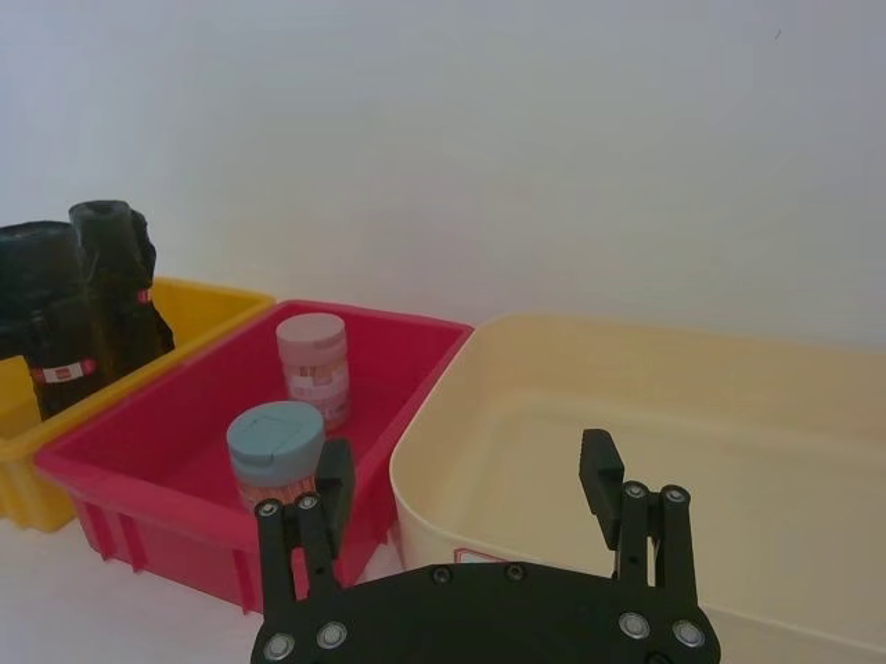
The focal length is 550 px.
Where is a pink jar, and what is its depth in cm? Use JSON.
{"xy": [312, 339], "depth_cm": 38.4}
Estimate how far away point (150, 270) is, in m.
0.436
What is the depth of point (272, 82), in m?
0.483
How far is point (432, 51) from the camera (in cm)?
43.2
